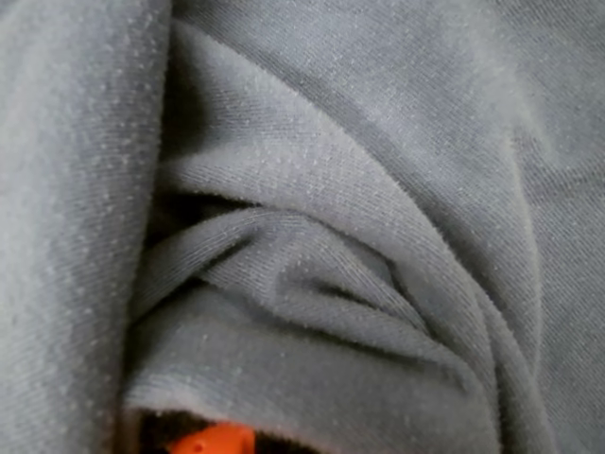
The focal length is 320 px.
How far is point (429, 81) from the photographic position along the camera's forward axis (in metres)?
0.062

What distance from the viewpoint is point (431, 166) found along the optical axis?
0.063 metres

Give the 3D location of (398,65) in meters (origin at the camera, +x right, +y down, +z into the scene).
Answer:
(0.024, -0.031, 0.062)

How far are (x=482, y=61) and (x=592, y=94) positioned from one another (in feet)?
0.065

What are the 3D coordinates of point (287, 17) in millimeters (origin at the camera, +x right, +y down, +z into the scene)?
(2, -42, 65)

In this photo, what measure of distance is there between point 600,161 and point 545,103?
0.046 feet

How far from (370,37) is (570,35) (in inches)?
1.37

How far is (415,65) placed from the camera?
62 millimetres

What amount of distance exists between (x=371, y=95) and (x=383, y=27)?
0.012 metres

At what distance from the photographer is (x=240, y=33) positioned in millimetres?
66

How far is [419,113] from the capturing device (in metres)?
0.063

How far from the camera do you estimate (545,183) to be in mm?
59

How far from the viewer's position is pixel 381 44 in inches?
2.44

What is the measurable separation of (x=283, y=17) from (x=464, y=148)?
1.74 inches

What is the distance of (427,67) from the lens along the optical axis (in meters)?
0.062

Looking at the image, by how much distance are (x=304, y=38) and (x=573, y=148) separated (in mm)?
54

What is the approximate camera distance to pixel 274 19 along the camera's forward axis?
0.213ft

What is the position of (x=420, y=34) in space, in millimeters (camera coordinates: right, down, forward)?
(27, -36, 61)
